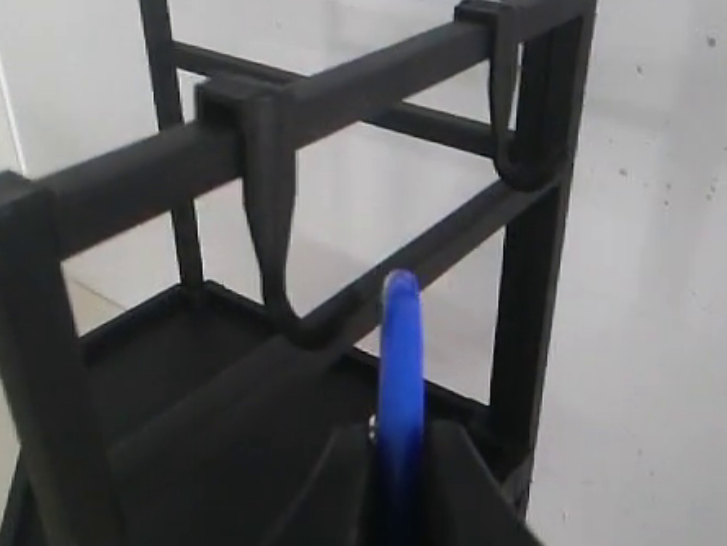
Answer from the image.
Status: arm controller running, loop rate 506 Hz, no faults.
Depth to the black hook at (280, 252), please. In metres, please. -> 0.168 metres
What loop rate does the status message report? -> 506 Hz
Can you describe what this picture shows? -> A blue rod-like object points up from the bottom of the view toward a black rack with hooks hanging from its top bar, with a pale wall behind.
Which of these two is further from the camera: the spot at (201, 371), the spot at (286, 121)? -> the spot at (201, 371)
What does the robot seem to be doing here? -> Possibly hanging something on a hook
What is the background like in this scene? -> There is a plain whitish wall with some small dark specks on it.
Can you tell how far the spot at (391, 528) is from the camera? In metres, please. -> 0.098 metres
